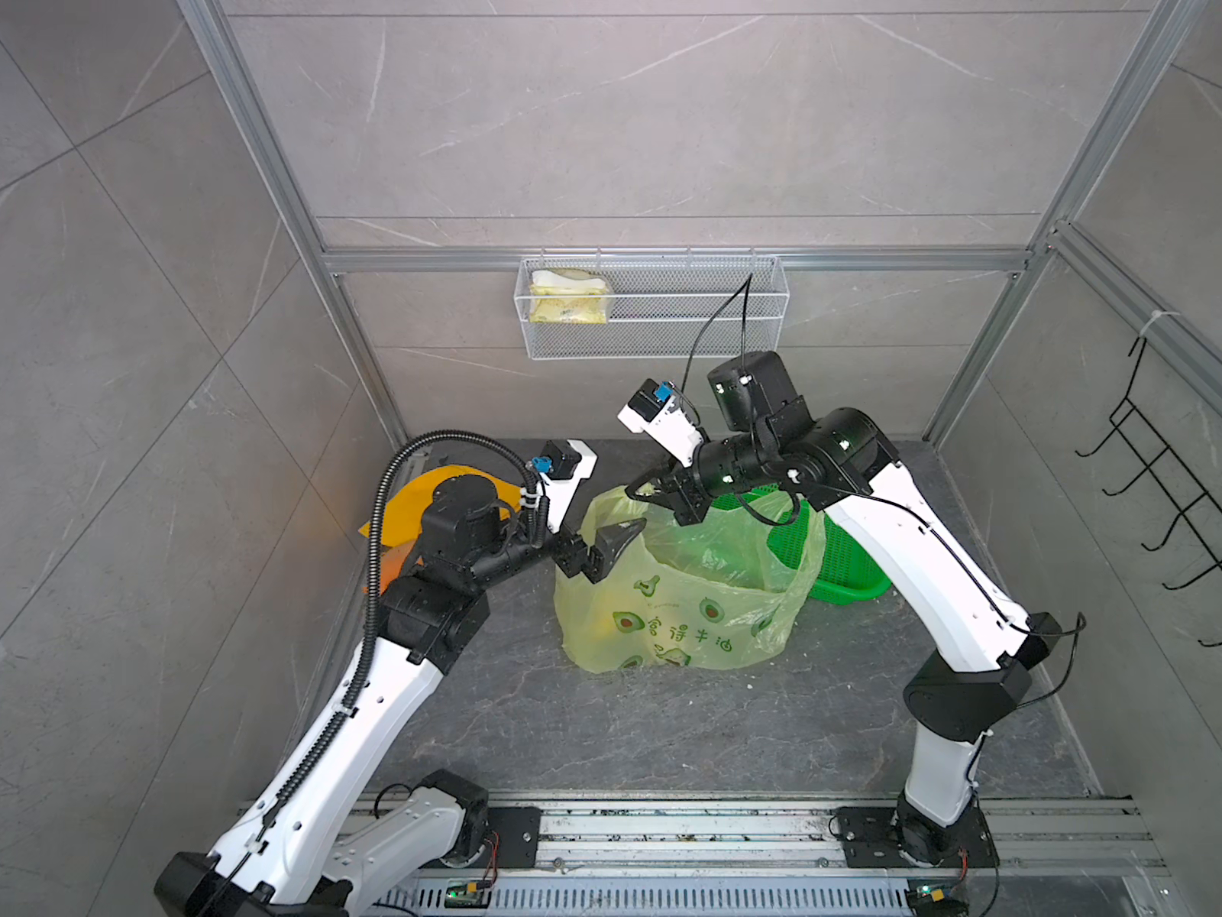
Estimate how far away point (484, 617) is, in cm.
52.7
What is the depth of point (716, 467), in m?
0.560
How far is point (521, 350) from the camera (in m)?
0.947
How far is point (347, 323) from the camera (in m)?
1.009
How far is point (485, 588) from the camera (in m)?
0.549
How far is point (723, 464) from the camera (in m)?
0.555
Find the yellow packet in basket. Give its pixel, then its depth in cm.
(548, 303), 88.0 cm
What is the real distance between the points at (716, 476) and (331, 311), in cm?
81.2
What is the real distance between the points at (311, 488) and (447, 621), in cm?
61.7
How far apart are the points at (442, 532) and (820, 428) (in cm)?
33.8
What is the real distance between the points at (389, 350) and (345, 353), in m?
0.078
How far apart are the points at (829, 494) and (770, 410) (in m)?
0.090
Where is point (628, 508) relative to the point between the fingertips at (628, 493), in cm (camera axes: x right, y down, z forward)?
0.0, 1.8, 0.7
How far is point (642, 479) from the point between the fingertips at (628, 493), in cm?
4.1
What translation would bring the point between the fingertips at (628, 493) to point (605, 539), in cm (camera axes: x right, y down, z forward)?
-2.1, 4.6, -9.0
